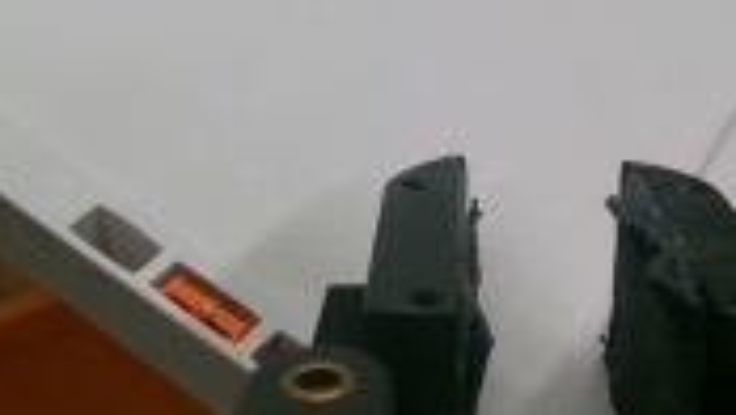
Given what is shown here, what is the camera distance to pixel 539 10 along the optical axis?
160 mm

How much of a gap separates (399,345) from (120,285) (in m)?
0.04

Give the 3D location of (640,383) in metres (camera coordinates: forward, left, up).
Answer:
(0.086, -0.026, -0.017)

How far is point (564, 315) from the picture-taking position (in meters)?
0.10

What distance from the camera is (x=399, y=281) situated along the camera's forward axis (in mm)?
78

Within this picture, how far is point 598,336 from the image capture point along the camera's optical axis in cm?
10.1

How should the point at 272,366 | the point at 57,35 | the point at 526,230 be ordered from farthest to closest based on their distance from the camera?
1. the point at 57,35
2. the point at 526,230
3. the point at 272,366

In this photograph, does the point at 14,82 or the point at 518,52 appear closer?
the point at 14,82

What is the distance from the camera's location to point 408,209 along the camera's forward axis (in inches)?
3.56

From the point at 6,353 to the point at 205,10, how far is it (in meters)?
0.06

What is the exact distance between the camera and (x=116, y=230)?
110 millimetres

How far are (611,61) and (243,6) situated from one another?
61 mm

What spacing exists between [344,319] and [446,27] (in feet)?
0.27

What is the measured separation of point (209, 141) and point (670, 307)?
0.231 feet

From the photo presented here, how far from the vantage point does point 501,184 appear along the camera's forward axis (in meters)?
0.12

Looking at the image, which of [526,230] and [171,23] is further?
[171,23]

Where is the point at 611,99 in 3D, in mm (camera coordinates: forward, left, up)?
(147, -40, 18)

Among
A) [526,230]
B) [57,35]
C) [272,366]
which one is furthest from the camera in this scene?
[57,35]

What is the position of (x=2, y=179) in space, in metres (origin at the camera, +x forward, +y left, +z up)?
(0.111, 0.042, 0.003)

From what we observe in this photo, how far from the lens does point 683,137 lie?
14.3cm

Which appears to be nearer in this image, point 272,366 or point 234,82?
point 272,366

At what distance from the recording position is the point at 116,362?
0.12 meters

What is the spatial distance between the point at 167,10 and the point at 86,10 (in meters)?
0.01
